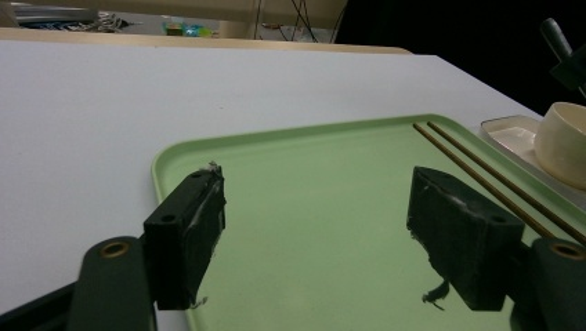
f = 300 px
depth to the cream bowl at 563,145 - 33.4 cm
the white dish at 507,130 distance to camera - 43.6 cm
the surface at 196,116 behind the surface at 119,222 (depth) - 10.8 cm
larger camera distance the surface at 83,221 or the surface at 185,192 - the surface at 83,221
